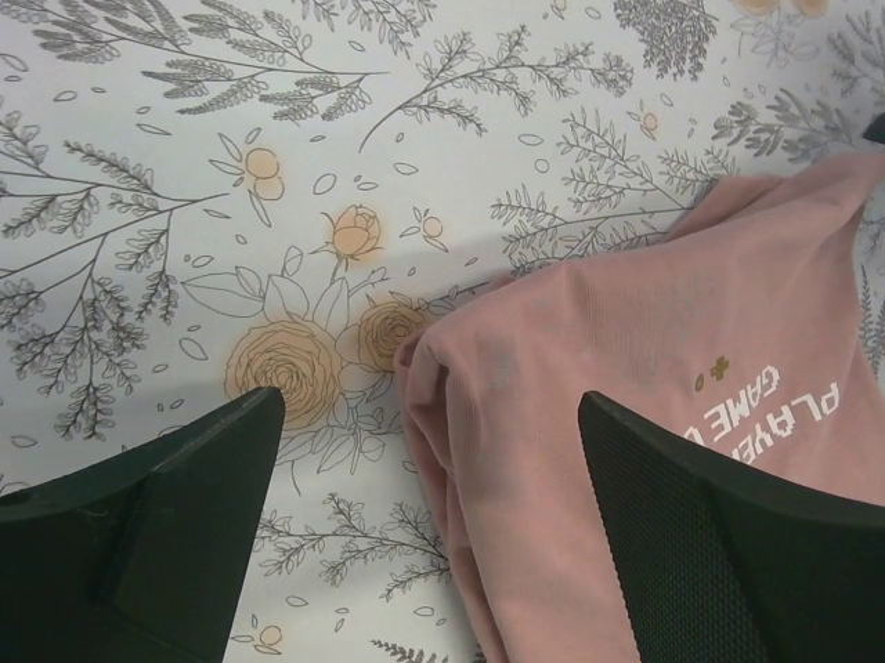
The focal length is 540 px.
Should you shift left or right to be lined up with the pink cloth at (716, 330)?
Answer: Right.
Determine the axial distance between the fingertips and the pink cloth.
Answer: 6.3 centimetres.
